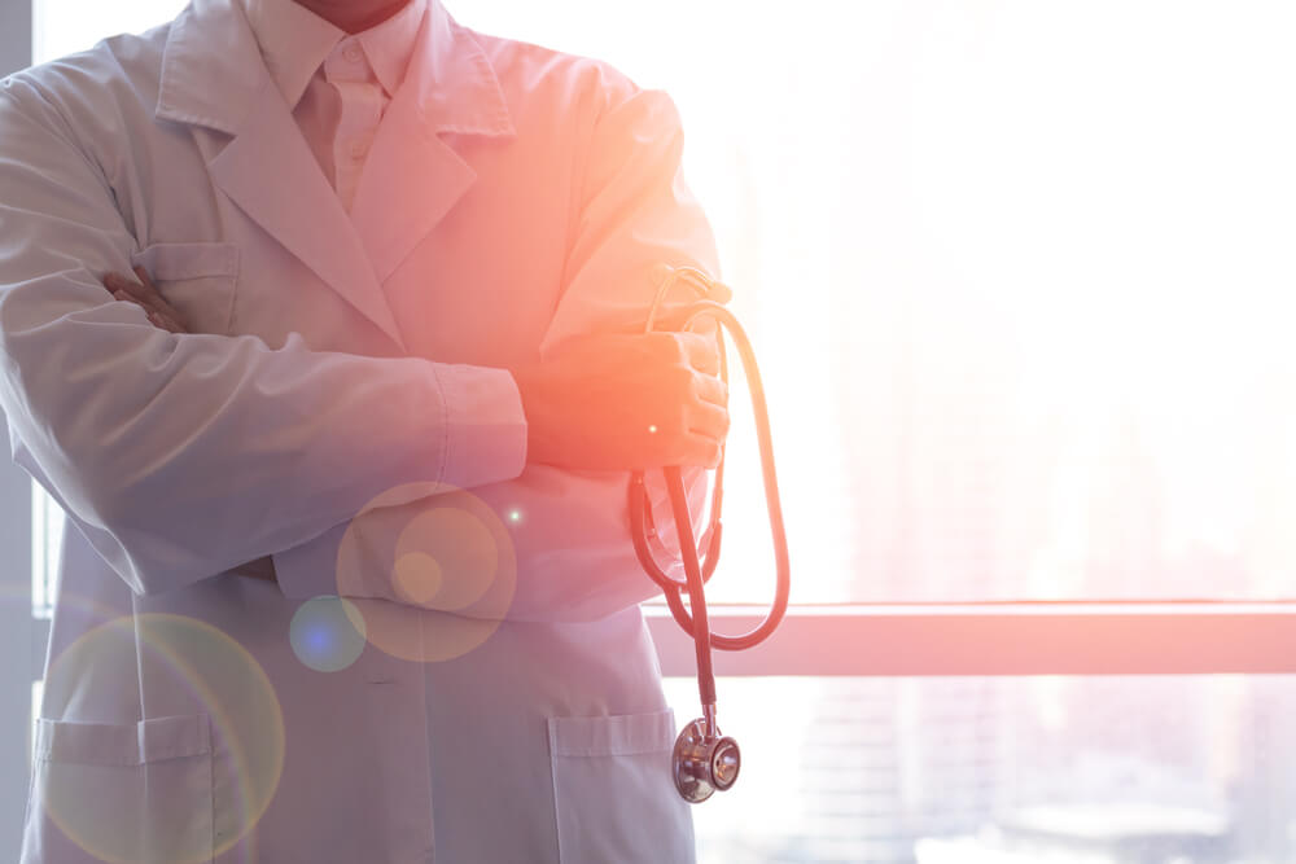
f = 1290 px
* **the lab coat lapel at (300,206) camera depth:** 93 centimetres
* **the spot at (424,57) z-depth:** 102 centimetres
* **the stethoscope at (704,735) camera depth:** 81 centimetres
